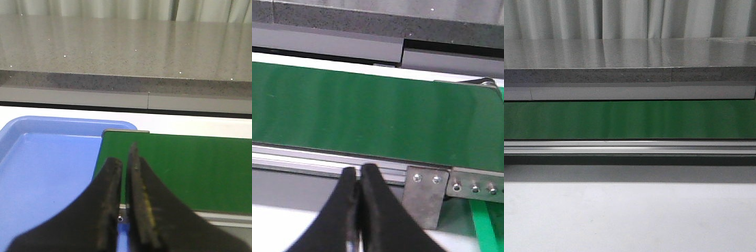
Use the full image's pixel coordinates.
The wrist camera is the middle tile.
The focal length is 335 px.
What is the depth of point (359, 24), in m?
0.544
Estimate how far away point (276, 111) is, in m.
0.321
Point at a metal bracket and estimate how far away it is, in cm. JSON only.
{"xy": [425, 193], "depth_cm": 28.2}
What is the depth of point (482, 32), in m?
0.530
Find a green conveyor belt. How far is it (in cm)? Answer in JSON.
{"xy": [313, 104], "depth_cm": 33.6}
